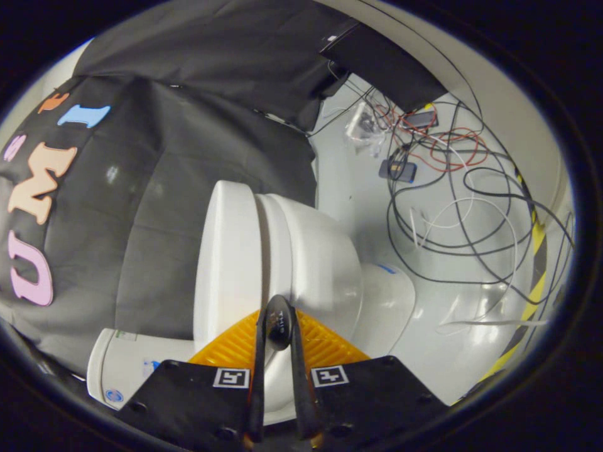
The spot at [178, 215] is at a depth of twenty-three inches.
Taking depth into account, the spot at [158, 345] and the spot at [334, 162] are thirty-four inches apart.
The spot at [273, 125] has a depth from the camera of thirty-four inches.
